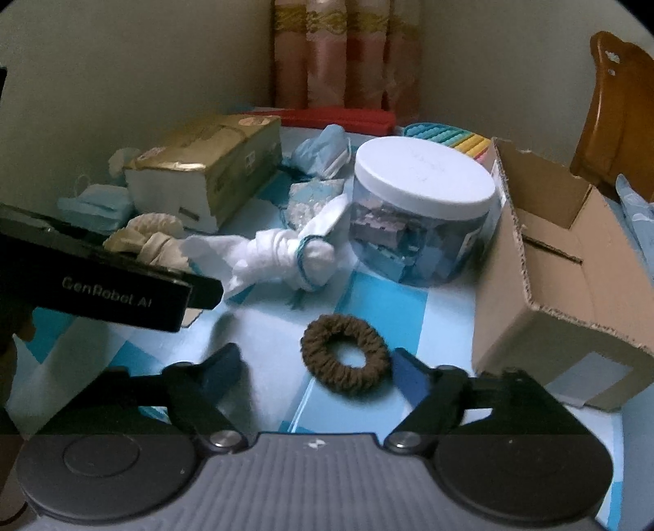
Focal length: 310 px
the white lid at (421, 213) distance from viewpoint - 6.3 inches
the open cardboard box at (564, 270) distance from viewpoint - 8.4 inches
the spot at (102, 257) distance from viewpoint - 3.4 inches
